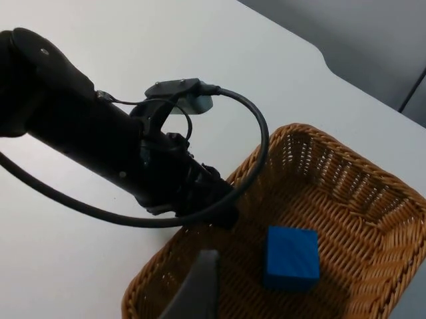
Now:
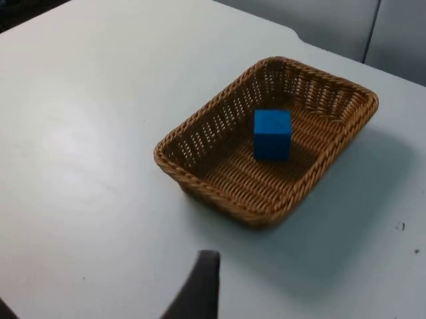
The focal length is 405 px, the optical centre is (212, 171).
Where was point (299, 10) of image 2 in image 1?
[329, 21]
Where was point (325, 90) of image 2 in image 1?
[363, 183]
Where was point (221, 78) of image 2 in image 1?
[222, 128]
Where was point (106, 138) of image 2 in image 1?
[61, 228]
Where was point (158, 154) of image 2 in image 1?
[127, 312]
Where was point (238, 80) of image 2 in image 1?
[247, 164]
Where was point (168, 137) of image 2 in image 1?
[144, 275]
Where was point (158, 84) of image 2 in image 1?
hidden
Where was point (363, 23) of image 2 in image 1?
[415, 59]
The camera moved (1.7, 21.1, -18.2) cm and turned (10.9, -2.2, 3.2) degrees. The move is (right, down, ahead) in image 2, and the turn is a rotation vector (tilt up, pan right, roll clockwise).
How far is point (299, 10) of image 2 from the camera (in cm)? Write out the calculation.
Match in image 1: (329, 21)
Lens distortion: small
With the camera's turn undone = (329, 21) rotated by (-10.9, 2.2, -3.2) degrees = (333, 96)
Parallax in y = 96 - 10 = 86 px
Pixels from centre = 96 - 171 = -75 px
Depth = (focal length · move down - pixels from centre · move ahead) / parallax = (405 · 21.1 - (-75) · (-18.2)) / 86 = (8545.5 - 1365) / 86 = 7180.5 / 86 = 83.5 cm
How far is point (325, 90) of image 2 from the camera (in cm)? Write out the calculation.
Match in image 1: (363, 183)
Lens distortion: small
With the camera's turn undone = (363, 183) rotated by (-10.9, 2.2, -3.2) degrees = (387, 253)
Parallax in y = 253 - 90 = 163 px
Pixels from centre = 253 - 171 = 82 px
Depth = (focal length · move down - pixels from centre · move ahead) / parallax = (405 · 21.1 - 82 · (-18.2)) / 163 = (8545.5 - (-1492.4)) / 163 = 10037.9 / 163 = 61.6 cm
